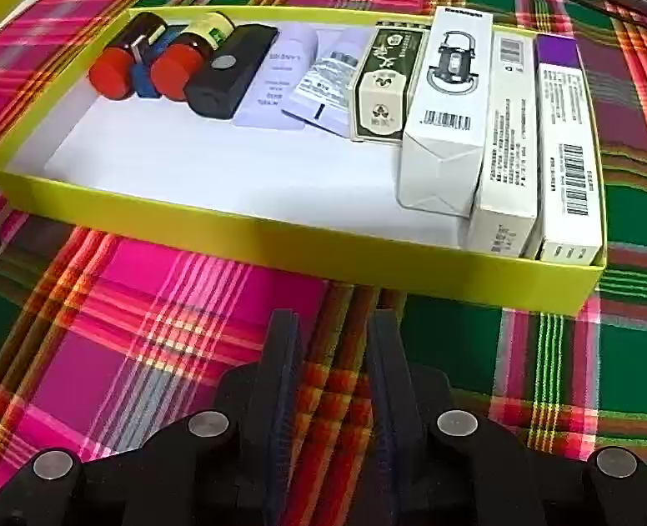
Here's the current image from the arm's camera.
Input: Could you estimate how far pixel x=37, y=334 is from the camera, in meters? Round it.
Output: ~0.20 m
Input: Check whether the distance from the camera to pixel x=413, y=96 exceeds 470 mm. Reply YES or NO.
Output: NO
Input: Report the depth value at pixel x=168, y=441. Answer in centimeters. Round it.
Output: ~8 cm
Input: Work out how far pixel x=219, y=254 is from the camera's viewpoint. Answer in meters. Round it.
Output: ~0.21 m
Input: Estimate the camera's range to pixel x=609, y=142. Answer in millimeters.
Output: ~231 mm
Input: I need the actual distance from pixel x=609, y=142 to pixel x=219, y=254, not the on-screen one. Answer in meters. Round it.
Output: ~0.20 m
